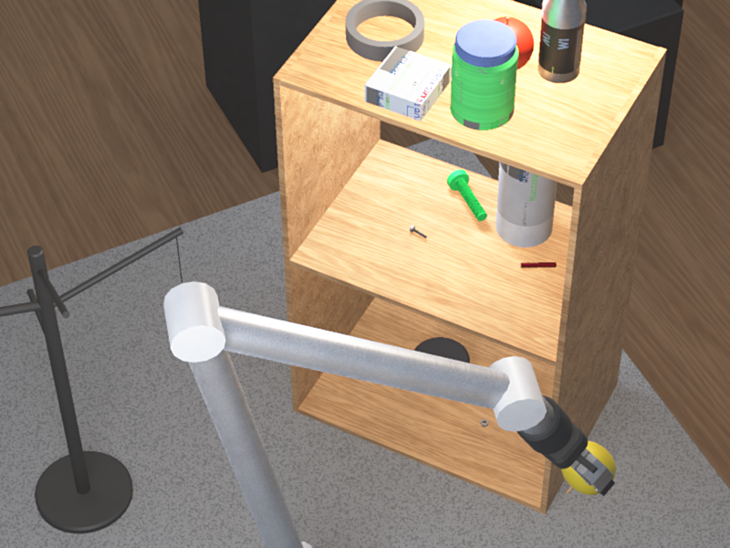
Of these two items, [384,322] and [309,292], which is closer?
[309,292]

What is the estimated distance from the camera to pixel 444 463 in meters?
2.601

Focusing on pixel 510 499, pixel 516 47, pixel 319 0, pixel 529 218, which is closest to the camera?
pixel 516 47

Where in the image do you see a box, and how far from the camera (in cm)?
[407, 83], 215.7 cm

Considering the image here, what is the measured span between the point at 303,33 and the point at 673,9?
2.461ft

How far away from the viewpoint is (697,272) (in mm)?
3760

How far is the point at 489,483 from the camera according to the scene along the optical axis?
257.7 cm

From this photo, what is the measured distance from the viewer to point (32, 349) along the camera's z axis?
2.760 metres

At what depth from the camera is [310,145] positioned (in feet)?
7.759

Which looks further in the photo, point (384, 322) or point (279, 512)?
point (384, 322)

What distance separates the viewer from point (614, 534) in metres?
2.528

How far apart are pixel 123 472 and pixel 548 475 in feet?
1.951

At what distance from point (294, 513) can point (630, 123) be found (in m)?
0.749

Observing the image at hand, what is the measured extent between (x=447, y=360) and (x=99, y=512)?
71.6 cm

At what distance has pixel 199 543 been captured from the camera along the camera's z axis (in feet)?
8.278

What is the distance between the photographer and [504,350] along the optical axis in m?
2.741

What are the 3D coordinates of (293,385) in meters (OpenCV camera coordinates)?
(-0.102, 0.159, 2.633)

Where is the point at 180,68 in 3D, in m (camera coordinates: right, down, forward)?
(-0.420, -0.468, 4.198)
